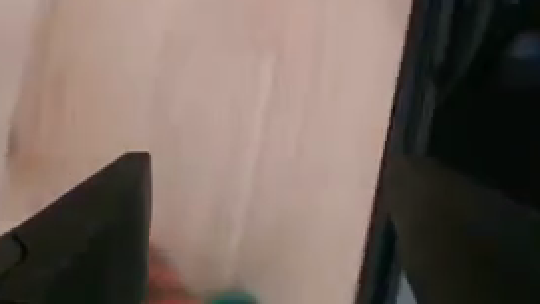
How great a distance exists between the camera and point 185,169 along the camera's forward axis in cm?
24.9

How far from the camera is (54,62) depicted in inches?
8.72

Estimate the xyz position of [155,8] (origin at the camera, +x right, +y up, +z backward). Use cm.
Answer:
(-4.3, 5.3, -23.3)

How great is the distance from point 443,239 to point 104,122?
0.166m

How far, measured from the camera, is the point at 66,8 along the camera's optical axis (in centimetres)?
22.0

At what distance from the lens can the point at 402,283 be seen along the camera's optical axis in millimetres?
300

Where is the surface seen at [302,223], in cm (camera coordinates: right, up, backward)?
(1.3, -2.9, -27.4)

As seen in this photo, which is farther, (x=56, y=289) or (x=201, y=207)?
(x=201, y=207)

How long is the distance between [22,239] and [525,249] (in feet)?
0.185

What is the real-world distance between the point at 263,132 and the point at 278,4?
0.168 feet

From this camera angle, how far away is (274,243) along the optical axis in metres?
0.270

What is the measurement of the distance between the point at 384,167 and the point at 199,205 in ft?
0.278

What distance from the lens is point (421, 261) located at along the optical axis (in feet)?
0.325

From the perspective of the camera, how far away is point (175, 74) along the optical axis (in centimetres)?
24.1

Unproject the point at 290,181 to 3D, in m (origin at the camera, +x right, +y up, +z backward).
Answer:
(0.008, -0.012, -0.268)

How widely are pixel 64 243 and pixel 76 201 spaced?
0.013 meters

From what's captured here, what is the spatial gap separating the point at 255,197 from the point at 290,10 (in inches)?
3.01

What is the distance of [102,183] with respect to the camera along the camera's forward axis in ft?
0.303

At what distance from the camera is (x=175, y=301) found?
0.623ft
